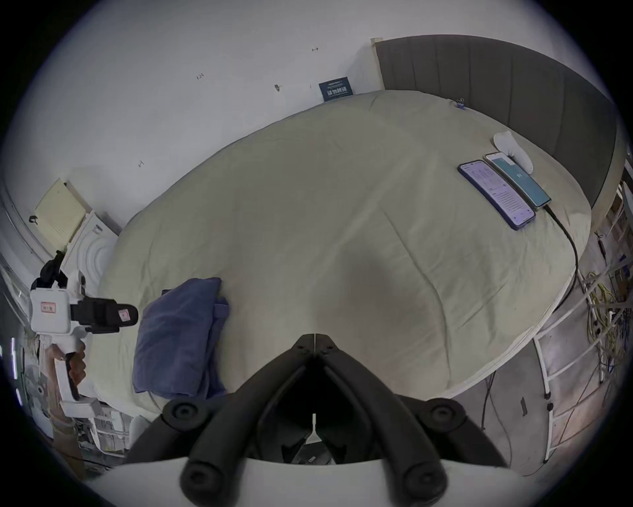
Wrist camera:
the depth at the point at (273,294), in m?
approximately 0.238 m
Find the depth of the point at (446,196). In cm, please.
approximately 23.9 cm
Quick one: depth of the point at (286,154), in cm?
approximately 47.2 cm
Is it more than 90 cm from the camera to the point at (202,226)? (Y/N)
N
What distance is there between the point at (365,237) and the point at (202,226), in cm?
approximately 37.5 cm
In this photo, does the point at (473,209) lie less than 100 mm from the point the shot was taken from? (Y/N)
N
